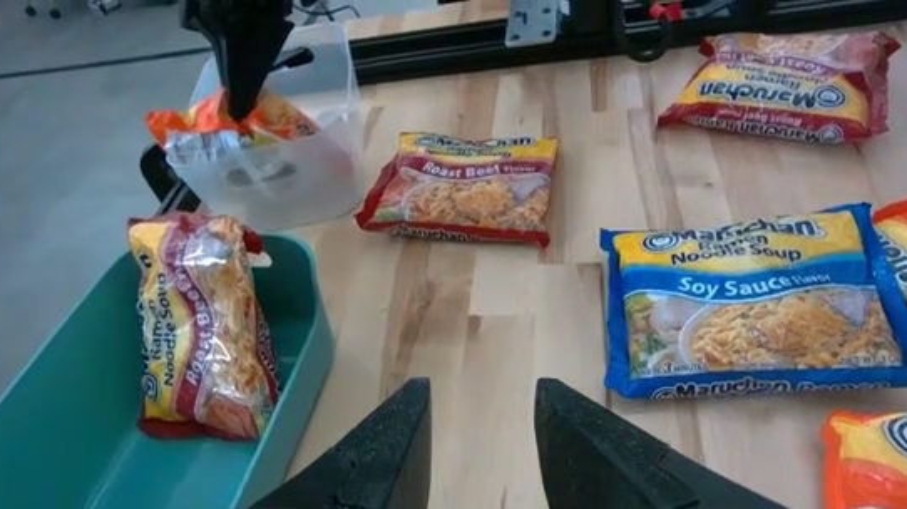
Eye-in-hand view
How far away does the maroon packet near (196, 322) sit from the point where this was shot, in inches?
Roughly 12.2 inches.
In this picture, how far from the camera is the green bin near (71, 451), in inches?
About 12.4 inches.
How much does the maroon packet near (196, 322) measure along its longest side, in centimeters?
About 13.1 centimeters.
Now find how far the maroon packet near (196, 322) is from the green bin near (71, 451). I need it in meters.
Straight line: 0.107 meters.
